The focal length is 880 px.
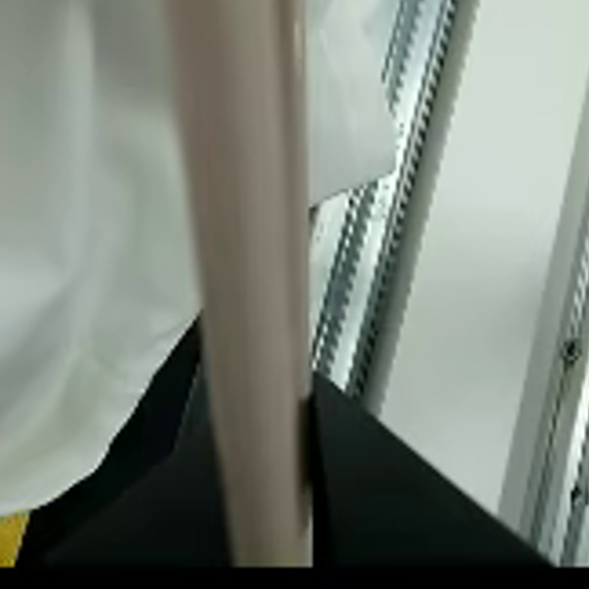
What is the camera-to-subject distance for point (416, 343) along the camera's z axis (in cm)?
32.8

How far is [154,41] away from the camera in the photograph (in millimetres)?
251

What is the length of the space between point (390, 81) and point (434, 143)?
29 mm

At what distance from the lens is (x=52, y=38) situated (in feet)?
0.79

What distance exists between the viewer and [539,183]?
1.156ft

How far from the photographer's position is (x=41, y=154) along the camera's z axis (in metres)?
0.24

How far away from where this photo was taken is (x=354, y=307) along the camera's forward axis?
326mm

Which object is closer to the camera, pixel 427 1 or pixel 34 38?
pixel 34 38

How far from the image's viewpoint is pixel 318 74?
30.5cm

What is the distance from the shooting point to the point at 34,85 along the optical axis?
0.24 m

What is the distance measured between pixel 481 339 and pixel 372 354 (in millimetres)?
44

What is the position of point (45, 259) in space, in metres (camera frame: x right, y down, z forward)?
(-0.070, -0.010, 0.242)

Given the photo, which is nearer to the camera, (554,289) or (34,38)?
(34,38)

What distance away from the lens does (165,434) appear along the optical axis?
29.6 cm

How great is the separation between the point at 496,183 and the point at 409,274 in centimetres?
5.3

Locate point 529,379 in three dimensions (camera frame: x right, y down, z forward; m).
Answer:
(0.092, 0.033, 0.345)

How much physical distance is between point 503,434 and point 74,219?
0.19 meters

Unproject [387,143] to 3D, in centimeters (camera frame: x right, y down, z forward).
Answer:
(3.3, -5.4, 31.4)

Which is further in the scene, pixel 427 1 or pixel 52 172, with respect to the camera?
pixel 427 1

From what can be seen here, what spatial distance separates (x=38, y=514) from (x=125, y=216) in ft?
0.34

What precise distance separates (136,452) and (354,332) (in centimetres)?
9.1
